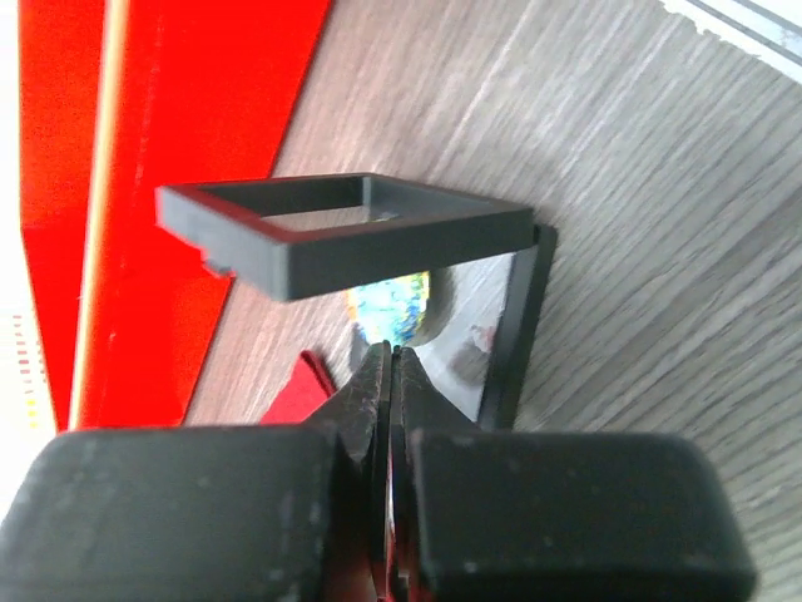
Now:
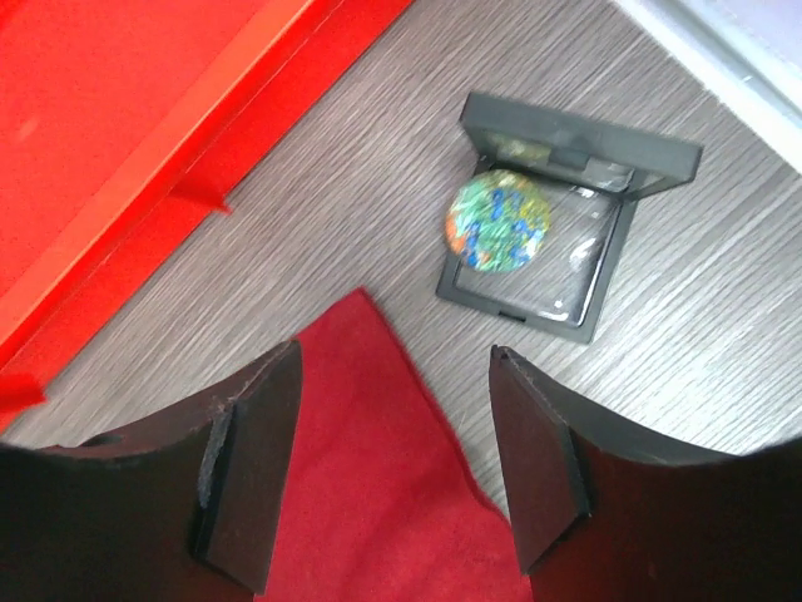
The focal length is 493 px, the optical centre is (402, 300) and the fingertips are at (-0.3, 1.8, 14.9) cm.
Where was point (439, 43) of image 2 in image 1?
[353, 59]
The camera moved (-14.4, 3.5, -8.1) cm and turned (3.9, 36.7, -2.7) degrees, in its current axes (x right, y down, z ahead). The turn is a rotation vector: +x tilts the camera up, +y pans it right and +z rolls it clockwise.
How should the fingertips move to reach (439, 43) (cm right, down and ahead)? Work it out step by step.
In image 1: (353, 59)
Lens distortion: small
Without the rotation = (353, 59) rotated by (-3.9, -36.7, 2.7) degrees = (-20, 18)
Parallax in x = -20 - 439 = -459 px
Pixels from centre = -20 - 402 = -422 px
Depth = (focal length * move right - pixels from centre * move ahead) / parallax = (493 * (-14.4) - (-422) * (-8.1)) / (-459) = (-7099.2 - 3418.2) / (-459) = -10517.4 / (-459) = 22.9 cm
Right of the camera ~ 1.7 cm
Down from the camera ~ -12.1 cm
Offset = (right, down, depth) - fingertips = (1.7, -12.1, 22.9) - (-0.3, 1.8, 14.9) = (2.0, -13.9, 8.0) cm
Is that point where the fingertips would close? no
